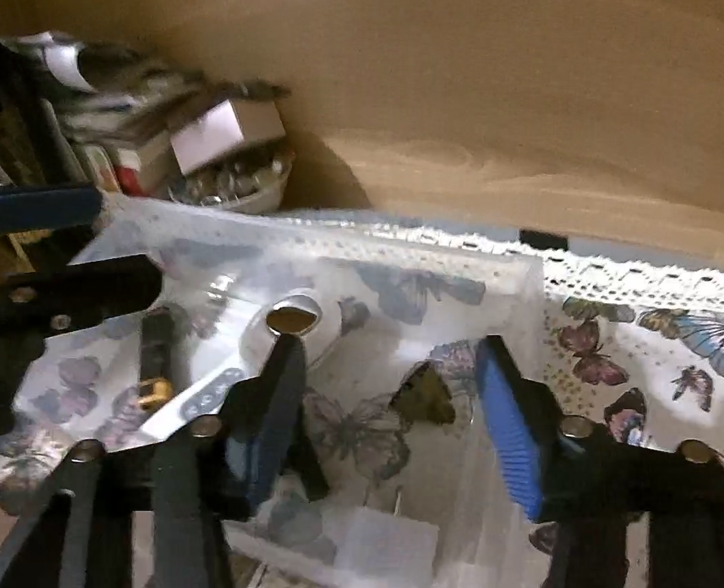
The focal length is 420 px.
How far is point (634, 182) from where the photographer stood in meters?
0.29

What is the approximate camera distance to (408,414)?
0.720 feet

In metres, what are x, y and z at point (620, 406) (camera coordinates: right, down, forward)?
(0.147, 0.070, 0.206)

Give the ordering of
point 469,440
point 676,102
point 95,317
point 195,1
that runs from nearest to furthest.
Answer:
point 95,317, point 469,440, point 676,102, point 195,1

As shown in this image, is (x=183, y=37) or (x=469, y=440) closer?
(x=469, y=440)

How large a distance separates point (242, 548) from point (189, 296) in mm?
183

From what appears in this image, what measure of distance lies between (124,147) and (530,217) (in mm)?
348

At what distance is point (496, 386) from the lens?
0.10 meters

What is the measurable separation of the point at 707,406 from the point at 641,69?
239 mm

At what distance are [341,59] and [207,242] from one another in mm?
182

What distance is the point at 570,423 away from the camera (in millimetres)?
79

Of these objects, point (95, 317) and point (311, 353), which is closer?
point (95, 317)

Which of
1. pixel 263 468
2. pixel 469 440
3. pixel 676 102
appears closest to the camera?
pixel 263 468

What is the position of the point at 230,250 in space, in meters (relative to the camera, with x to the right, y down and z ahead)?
(-0.105, -0.033, 0.325)

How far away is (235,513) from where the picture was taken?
0.07 m

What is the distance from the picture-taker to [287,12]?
0.28 metres

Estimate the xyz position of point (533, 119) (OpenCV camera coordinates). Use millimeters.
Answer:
(131, -131, 284)

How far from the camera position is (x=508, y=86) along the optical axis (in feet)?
0.89

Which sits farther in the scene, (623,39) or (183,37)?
(183,37)

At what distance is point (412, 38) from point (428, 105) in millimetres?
56

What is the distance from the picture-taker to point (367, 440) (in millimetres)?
210

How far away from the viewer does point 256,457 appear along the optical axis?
0.244ft

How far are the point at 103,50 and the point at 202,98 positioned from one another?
4.33 inches
